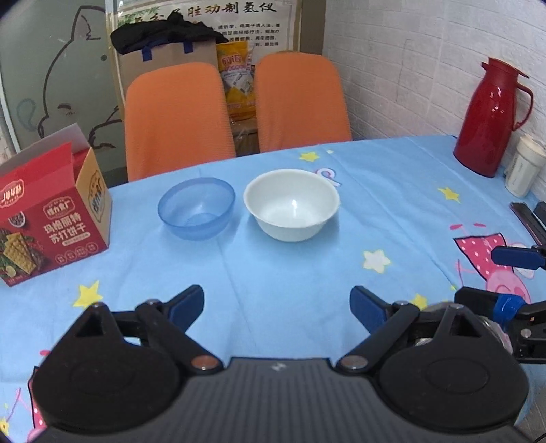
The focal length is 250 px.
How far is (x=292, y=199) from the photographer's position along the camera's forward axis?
0.356 metres

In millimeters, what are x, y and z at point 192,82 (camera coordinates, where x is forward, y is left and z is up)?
(680, 283, 460)

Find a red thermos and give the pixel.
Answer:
(491, 116)

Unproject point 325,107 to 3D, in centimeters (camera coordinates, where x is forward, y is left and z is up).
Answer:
(88.8, -16.7, 45.7)

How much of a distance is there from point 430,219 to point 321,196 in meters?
0.183

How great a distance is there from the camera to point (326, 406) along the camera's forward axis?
0.044 m

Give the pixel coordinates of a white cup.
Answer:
(523,170)

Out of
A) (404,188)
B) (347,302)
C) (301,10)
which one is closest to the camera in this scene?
(347,302)

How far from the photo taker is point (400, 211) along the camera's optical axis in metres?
0.361

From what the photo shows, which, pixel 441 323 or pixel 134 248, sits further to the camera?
pixel 134 248

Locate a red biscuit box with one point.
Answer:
[52,218]

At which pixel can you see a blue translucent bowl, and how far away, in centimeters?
(196,208), 35.1 centimeters

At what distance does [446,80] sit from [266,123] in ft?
2.066

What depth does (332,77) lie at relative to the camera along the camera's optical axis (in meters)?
0.855

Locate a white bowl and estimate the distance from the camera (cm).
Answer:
(291, 204), 35.7 cm

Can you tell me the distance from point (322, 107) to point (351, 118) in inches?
11.35

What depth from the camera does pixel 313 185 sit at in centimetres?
33.9

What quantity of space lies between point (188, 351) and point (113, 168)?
5.060ft

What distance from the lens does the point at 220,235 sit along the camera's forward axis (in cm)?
31.8

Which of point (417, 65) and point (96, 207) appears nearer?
point (96, 207)

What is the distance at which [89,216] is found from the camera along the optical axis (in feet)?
0.821

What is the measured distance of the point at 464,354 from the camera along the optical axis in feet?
0.167
